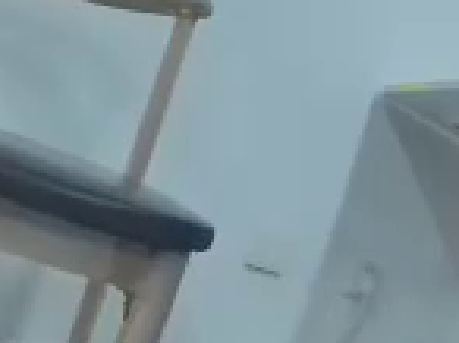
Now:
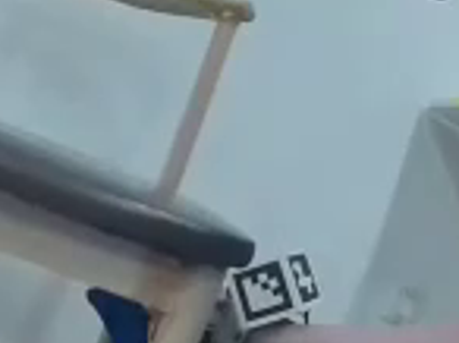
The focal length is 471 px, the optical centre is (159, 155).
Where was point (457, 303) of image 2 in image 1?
[416, 278]
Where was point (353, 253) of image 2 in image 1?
[313, 233]
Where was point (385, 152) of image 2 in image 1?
[341, 136]
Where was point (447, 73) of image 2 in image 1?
[400, 59]
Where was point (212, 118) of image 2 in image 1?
[173, 108]
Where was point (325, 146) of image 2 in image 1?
[283, 132]
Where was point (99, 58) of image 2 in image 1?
[62, 54]
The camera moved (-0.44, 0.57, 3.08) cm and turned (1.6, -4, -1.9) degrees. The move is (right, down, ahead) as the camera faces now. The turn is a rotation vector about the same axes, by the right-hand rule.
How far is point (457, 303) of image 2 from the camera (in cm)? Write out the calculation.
In image 1: (416, 278)
Lens distortion: too large to triangulate
Estimated depth ≈ 95.4 cm
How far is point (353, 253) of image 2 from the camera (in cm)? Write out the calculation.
In image 1: (313, 233)
Lens distortion: too large to triangulate
Estimated depth ≈ 87.5 cm
